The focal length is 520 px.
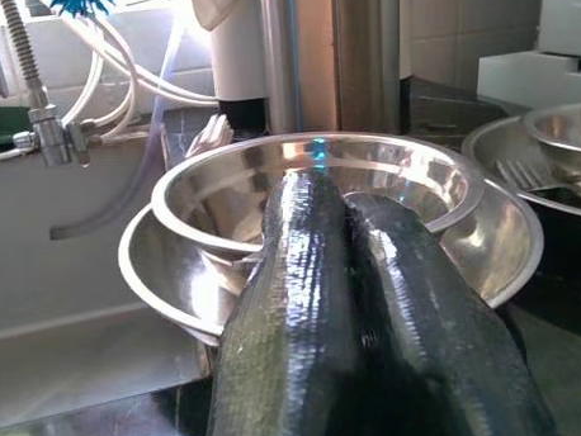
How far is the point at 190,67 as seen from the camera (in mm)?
592

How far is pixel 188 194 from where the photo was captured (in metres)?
0.243

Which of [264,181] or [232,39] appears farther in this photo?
[232,39]

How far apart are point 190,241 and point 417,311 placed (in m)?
0.144

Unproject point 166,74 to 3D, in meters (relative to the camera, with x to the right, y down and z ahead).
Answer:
(-0.144, -0.168, 0.574)

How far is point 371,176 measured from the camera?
10.36 inches

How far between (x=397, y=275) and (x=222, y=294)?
6.21 inches

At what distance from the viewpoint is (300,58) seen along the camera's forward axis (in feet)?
1.303

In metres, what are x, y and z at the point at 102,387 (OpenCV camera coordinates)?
(-0.200, 0.178, 0.544)

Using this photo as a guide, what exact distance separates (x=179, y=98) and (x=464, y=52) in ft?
1.338

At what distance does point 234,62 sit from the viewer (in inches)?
19.36

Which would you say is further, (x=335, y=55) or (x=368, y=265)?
(x=335, y=55)

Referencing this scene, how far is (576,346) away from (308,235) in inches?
6.46

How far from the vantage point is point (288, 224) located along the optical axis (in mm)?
75

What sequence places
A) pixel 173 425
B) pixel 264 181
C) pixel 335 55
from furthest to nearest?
pixel 335 55 → pixel 264 181 → pixel 173 425

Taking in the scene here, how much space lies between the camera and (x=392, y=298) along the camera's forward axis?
67 mm

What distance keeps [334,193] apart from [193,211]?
6.48 inches

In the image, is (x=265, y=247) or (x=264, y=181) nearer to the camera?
(x=265, y=247)

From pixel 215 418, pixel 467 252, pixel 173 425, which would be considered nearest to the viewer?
pixel 215 418

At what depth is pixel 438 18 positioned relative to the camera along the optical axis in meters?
0.674

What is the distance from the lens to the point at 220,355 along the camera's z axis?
0.204 feet

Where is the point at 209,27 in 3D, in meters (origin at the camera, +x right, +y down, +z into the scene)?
(-0.076, -0.181, 0.468)
